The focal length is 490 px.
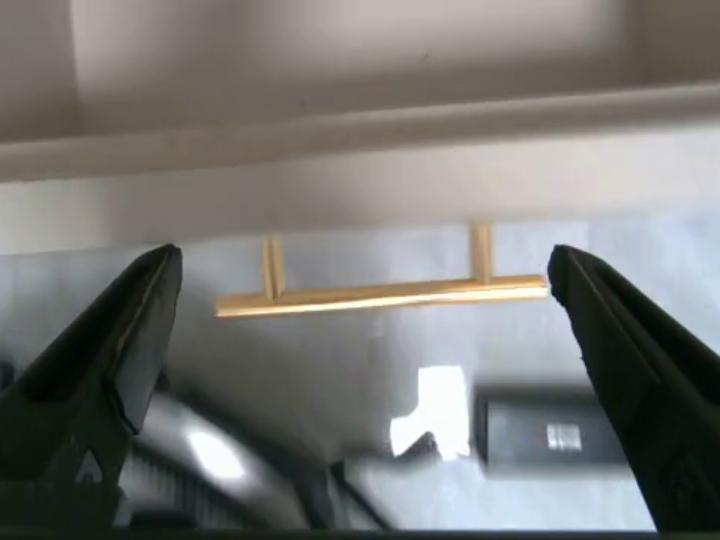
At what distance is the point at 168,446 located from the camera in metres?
0.410

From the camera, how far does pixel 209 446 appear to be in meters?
0.418

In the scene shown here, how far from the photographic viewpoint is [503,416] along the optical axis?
2.173 ft

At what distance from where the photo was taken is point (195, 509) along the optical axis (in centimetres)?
40.3

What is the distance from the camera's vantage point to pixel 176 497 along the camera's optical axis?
405 millimetres

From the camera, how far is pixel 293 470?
44.3 centimetres

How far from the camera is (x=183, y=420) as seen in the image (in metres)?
0.422

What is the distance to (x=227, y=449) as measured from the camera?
0.423m

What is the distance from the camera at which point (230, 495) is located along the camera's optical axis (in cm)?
40.9

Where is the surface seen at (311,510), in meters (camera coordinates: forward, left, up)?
(0.435, 0.044, -0.215)
